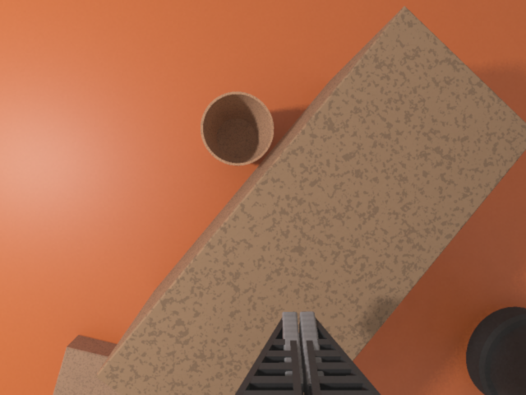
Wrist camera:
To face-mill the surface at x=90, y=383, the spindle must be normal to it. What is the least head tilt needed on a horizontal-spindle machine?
90 degrees.
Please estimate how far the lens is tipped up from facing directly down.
6 degrees.
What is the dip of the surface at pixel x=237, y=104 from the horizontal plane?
83 degrees.
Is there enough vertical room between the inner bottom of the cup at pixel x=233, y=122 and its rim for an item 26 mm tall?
Yep.
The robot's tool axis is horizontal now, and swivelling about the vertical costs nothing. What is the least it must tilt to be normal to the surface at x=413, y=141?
90 degrees.
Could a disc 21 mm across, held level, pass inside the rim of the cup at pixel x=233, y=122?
Yep.
